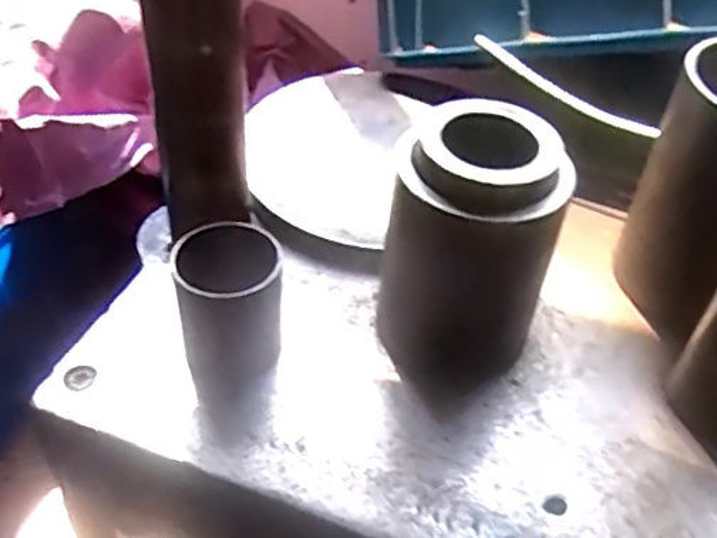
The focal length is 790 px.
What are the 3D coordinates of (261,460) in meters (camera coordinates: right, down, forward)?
(-0.062, 0.122, 0.506)

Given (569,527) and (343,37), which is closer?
(569,527)

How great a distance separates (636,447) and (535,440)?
0.219ft

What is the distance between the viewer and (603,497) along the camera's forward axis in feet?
1.630

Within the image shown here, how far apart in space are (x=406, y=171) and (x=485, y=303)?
0.352 ft

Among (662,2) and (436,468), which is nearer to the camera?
(436,468)

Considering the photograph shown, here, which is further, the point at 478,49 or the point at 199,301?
the point at 478,49

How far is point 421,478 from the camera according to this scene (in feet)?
1.641

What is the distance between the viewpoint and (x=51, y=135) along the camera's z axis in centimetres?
75.2

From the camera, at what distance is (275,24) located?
3.790 ft

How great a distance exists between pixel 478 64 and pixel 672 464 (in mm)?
402

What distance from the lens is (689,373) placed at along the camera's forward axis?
1.737 ft

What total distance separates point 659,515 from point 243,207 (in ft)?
1.228

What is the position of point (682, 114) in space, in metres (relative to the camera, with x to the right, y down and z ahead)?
(0.227, -0.108, 0.548)

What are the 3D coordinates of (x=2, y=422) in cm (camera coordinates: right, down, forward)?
(-41.0, 17.6, 92.7)

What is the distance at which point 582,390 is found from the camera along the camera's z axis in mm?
556

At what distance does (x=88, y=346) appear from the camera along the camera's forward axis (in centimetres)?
57.3

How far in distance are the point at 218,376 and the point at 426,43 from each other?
38.8 centimetres

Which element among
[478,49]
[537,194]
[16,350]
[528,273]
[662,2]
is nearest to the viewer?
[537,194]

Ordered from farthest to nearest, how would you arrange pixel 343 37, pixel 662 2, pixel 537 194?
1. pixel 343 37
2. pixel 662 2
3. pixel 537 194

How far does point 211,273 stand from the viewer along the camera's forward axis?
493 mm

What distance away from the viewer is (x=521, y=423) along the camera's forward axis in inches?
21.09

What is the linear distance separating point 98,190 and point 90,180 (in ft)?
0.138
